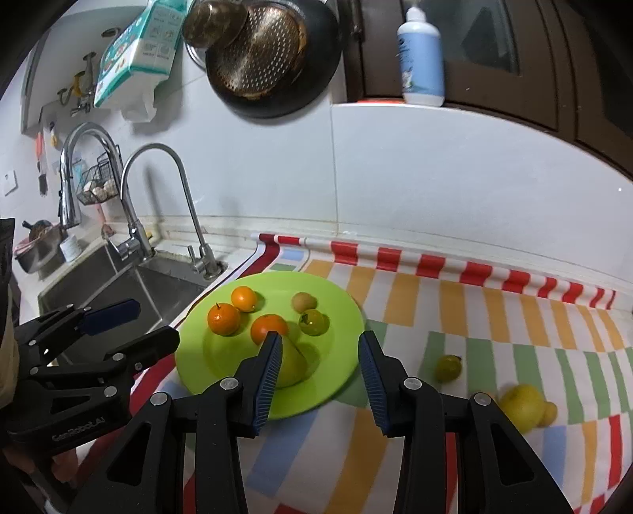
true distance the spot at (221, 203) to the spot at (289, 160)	7.3 inches
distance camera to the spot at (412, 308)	11.7 inches
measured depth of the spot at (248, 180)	15.7 inches
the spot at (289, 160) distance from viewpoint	13.8 inches
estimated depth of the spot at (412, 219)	13.2 inches
